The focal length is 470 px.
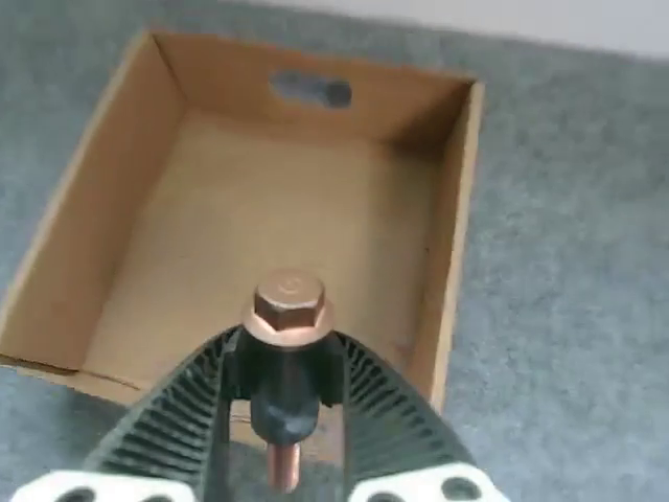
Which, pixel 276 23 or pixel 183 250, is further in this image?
pixel 276 23

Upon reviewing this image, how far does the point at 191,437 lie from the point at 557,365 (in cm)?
22.4

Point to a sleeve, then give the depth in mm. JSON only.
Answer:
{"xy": [282, 391], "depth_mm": 113}

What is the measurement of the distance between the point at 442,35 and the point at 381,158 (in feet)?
0.37

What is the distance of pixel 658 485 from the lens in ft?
0.76

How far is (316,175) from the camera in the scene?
302 mm

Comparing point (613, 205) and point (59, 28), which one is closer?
point (613, 205)

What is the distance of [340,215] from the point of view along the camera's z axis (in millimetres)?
291

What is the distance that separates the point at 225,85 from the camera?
295mm

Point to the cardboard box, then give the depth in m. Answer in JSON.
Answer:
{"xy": [261, 229], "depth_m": 0.290}

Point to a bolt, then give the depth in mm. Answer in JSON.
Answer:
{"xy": [287, 306], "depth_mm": 107}

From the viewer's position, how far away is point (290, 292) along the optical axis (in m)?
0.11

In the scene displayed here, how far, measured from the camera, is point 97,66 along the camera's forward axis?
0.34 meters

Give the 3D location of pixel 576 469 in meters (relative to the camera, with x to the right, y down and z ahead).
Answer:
(0.123, 0.111, 0.235)

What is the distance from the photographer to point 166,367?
0.26 meters

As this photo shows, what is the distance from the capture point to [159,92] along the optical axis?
0.29 m

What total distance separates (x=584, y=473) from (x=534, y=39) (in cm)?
27.8

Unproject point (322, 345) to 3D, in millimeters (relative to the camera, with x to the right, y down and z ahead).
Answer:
(-1, 24, 113)

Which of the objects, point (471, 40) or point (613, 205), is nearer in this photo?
point (613, 205)

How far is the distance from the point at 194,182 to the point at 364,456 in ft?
0.82
